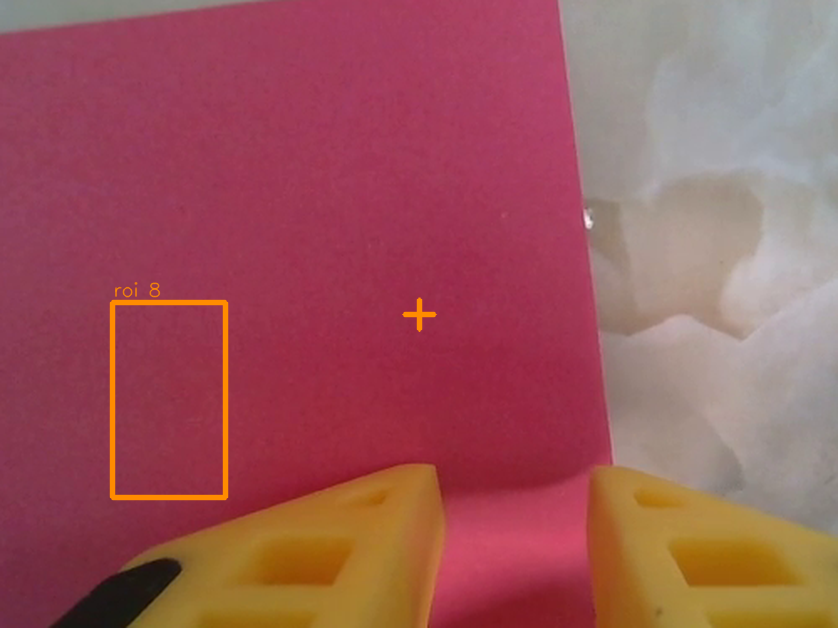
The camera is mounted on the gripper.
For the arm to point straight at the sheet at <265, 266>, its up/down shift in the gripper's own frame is 36 millimeters up.
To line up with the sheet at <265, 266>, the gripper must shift left.
